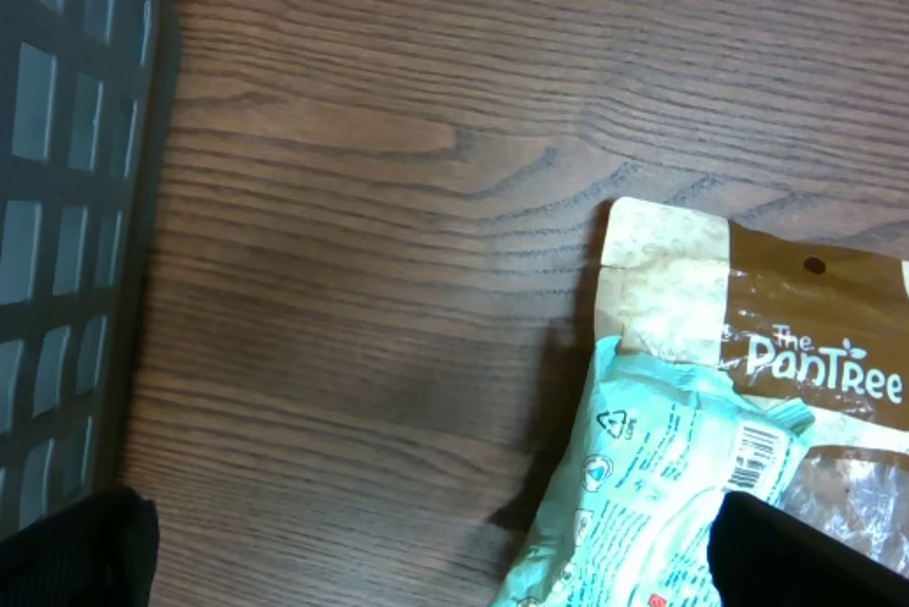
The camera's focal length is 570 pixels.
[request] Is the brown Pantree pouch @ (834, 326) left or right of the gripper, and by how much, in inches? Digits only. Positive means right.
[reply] 5.7
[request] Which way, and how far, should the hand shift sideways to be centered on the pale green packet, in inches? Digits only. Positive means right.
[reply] 3.2
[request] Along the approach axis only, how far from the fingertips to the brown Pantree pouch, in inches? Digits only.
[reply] 4.1
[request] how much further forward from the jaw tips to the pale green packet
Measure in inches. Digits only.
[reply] 2.9
